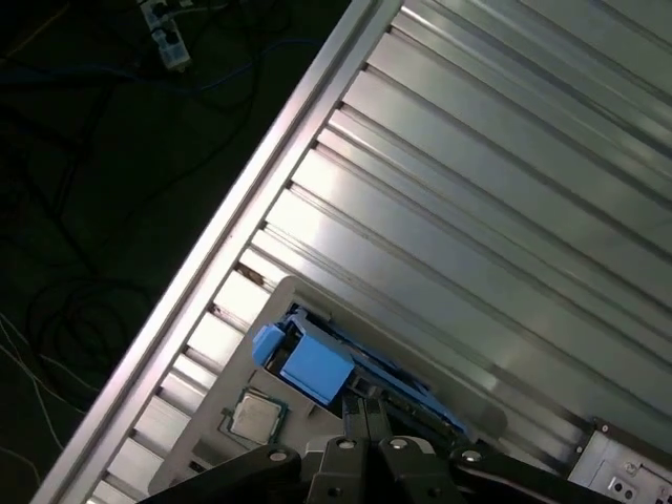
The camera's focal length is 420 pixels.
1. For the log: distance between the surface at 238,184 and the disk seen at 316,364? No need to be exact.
21cm
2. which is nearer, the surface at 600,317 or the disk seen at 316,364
The disk seen at 316,364
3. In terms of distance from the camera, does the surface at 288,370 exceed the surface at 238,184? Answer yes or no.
No
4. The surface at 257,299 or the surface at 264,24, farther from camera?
The surface at 264,24
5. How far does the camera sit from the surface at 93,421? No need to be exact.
33cm
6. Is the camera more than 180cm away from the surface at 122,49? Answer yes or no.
No
